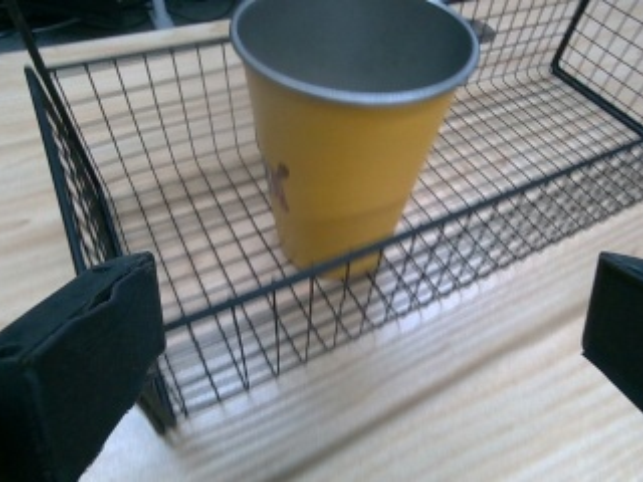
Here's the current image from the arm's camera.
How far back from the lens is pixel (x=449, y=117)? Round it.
31 cm
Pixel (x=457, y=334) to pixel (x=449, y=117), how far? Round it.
17 cm
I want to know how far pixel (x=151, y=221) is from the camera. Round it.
24 cm
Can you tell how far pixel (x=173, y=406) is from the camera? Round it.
18 cm
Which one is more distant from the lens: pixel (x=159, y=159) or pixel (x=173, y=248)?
pixel (x=159, y=159)
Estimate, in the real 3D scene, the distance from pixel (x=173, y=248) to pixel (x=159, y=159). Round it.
7 cm
